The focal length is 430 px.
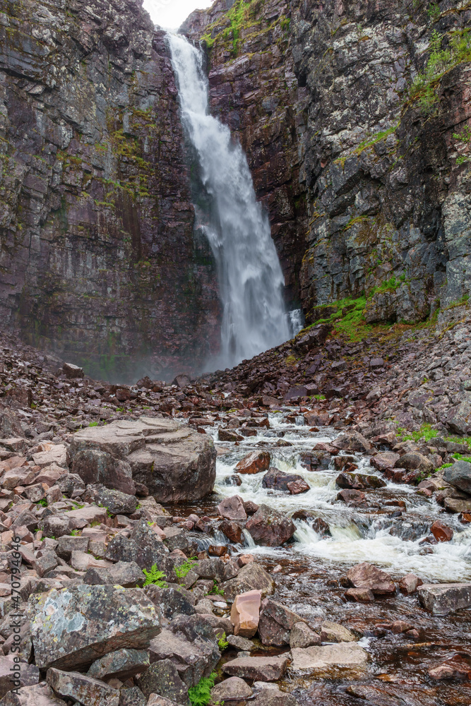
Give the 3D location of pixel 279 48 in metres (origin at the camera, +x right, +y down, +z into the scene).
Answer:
(3.79, -25.94, 36.25)

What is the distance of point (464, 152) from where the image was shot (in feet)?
57.9

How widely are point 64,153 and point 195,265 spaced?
13138 millimetres

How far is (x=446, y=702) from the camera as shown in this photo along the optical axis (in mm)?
2947

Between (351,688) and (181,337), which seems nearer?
(351,688)

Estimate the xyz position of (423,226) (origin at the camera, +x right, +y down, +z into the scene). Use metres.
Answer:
(9.19, -6.20, 20.83)

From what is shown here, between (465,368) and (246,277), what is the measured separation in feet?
86.4

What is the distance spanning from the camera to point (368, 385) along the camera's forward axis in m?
16.8

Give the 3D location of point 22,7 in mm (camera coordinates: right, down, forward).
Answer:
(-14868, -24099, 29688)

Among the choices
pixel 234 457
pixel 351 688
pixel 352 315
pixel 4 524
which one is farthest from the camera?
pixel 352 315

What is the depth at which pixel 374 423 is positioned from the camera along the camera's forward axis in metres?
12.1

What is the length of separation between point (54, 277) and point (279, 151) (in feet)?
66.5

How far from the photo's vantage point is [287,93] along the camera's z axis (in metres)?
35.1

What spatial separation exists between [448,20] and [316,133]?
34.3ft

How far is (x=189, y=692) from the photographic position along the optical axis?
2799 mm

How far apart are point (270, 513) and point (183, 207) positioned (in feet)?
116

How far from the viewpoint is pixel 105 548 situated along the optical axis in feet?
14.0

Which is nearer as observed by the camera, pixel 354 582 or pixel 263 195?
pixel 354 582

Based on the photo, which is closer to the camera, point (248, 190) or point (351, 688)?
point (351, 688)

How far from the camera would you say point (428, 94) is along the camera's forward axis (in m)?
20.2

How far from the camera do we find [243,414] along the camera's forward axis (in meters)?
16.6

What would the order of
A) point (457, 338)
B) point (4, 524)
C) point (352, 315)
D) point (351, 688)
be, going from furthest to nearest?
point (352, 315) > point (457, 338) > point (4, 524) > point (351, 688)

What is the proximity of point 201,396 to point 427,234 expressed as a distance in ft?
44.1
